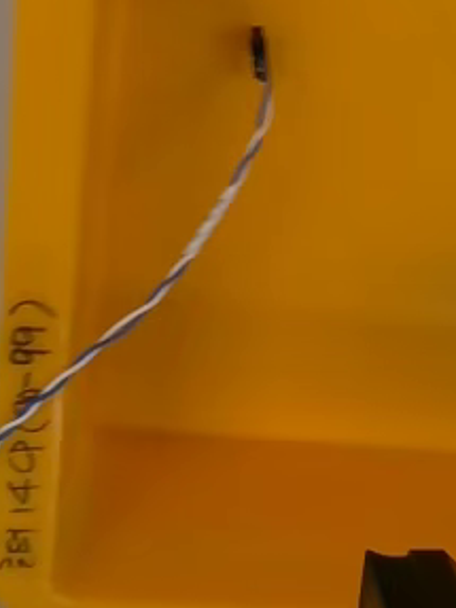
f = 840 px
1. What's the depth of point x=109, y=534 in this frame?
24.8 cm.
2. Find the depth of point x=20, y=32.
15.5 cm.
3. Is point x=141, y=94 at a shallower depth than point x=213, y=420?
Yes.
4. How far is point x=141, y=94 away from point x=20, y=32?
7.6 cm.
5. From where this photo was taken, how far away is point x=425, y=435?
29.3 cm.
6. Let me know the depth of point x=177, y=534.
25.2 cm.
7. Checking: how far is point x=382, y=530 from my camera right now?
26.8 cm.
